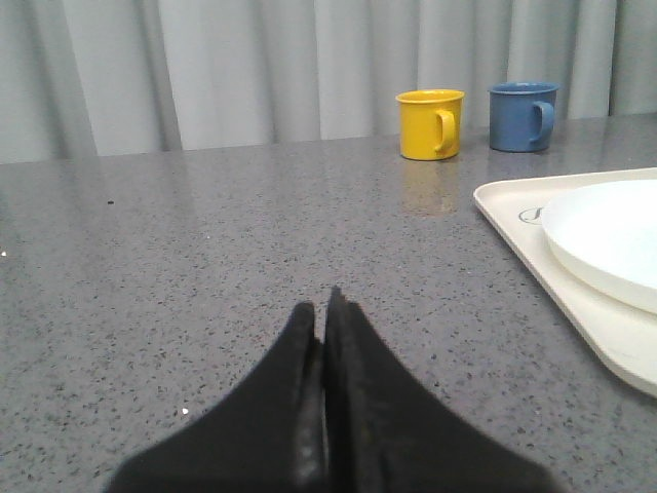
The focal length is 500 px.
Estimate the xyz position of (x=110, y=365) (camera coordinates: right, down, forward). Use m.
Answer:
(-0.114, 0.074, 0.264)

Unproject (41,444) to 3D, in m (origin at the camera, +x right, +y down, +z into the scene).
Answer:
(-0.123, 0.095, 0.217)

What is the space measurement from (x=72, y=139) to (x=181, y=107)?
0.175m

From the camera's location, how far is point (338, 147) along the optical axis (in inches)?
26.05

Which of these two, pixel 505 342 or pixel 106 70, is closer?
pixel 505 342

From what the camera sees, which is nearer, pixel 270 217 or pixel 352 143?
pixel 270 217

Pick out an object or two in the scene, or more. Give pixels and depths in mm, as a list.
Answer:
- blue mug (523, 115): 547 mm
- round white plate (606, 241): 340 mm
- cream tray (513, 211): 406 mm
- yellow mug (431, 123): 544 mm

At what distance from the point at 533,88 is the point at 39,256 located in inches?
21.03

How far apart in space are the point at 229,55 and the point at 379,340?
632 mm

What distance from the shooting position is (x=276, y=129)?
71.7 centimetres

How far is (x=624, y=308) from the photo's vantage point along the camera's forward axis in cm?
27.0

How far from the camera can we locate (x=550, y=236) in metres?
0.311

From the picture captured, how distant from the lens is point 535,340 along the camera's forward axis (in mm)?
254

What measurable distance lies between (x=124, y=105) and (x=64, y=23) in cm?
12.3

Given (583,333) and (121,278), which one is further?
(121,278)

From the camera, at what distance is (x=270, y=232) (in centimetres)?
41.2

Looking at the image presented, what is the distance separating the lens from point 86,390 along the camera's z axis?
9.72 inches

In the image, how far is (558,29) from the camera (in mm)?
675
